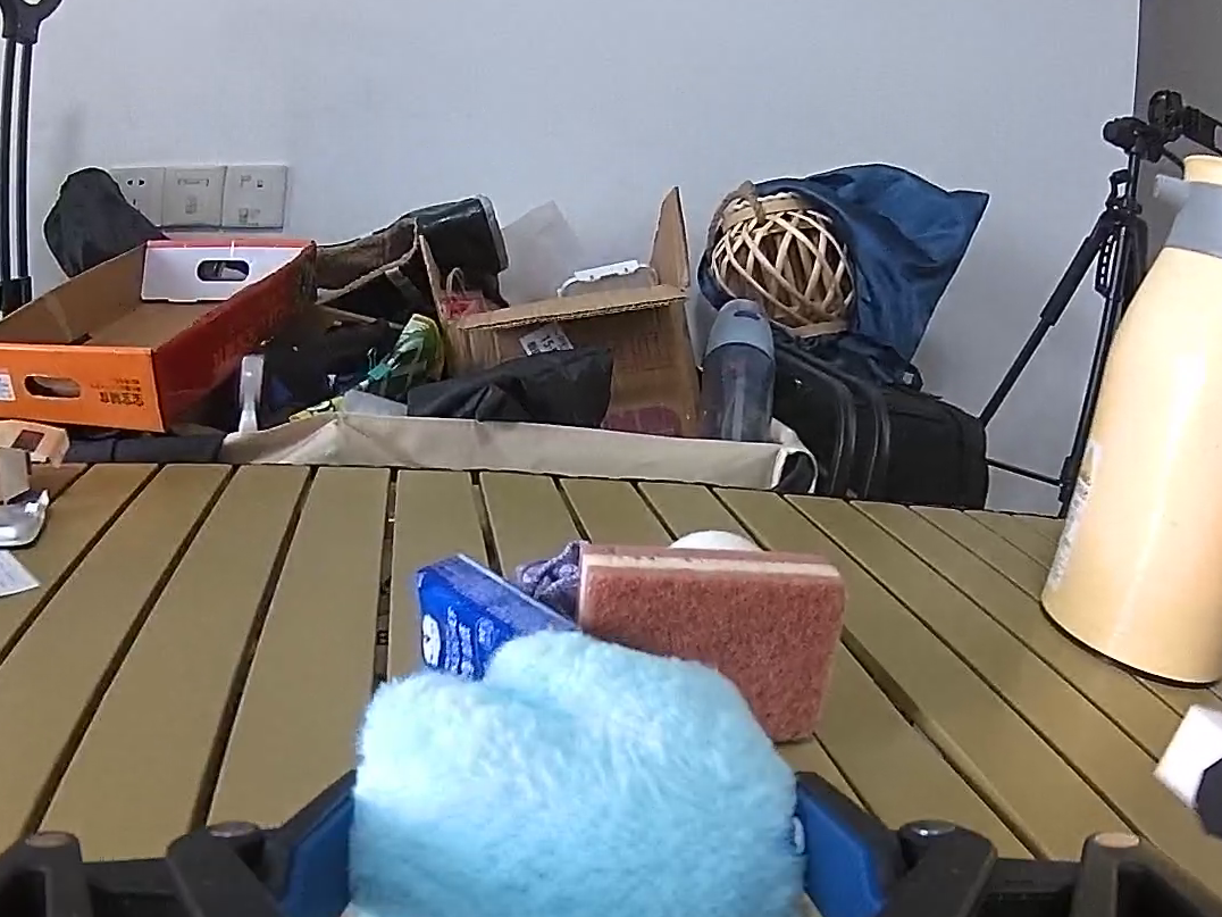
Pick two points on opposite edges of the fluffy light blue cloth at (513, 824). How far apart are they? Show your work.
True size: about 6.8 cm
Edge pixels: (352, 829), (795, 816)
Apparent size = sqrt((795 - 352)^2 + (829 - 816)^2) = 443 px
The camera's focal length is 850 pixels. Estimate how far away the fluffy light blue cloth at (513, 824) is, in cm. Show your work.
Depth = focal length * true size / apparent size = 850 * 6.8 / 443 = 13.0 cm
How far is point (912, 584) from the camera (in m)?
0.52
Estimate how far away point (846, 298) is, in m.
1.04
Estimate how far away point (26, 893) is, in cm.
7.7
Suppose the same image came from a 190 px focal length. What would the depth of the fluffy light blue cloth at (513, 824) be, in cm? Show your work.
Depth = focal length * true size / apparent size = 190 * 6.8 / 443 = 2.9 cm
